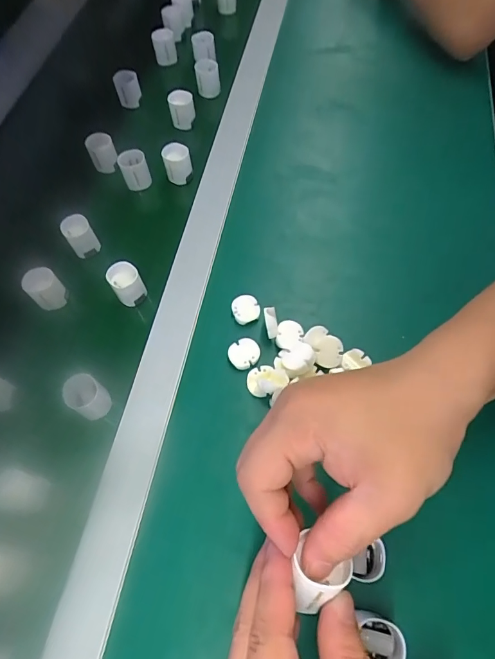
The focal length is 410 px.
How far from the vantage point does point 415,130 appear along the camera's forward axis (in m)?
0.584

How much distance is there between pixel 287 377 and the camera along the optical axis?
34.3 centimetres

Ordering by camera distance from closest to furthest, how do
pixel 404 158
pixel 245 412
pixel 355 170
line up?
pixel 245 412 < pixel 355 170 < pixel 404 158

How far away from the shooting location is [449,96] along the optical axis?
0.577 metres

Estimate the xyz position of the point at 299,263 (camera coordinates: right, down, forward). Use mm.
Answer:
(55, -69, 429)

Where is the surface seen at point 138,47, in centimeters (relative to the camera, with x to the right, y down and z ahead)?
(-16.1, -41.5, 60.7)

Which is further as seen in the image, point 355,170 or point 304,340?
point 355,170

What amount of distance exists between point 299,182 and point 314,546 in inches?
14.95

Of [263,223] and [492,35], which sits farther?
[492,35]

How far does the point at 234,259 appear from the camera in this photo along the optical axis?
16.85 inches

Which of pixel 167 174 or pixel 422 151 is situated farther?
pixel 422 151

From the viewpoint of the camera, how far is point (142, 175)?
0.477m

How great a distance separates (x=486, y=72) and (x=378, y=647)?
2.333 feet

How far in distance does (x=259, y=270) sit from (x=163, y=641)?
315mm

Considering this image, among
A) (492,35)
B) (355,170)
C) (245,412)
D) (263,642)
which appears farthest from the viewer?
(492,35)

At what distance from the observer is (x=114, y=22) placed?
0.635m

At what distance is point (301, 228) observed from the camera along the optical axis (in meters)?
0.439

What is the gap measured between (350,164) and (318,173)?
41 mm

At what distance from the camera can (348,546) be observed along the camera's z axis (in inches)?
7.68

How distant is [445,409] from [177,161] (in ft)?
1.283

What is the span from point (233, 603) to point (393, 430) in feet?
0.651

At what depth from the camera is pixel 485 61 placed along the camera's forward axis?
1.887ft

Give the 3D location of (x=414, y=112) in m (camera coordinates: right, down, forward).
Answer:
(0.228, -0.297, 0.562)
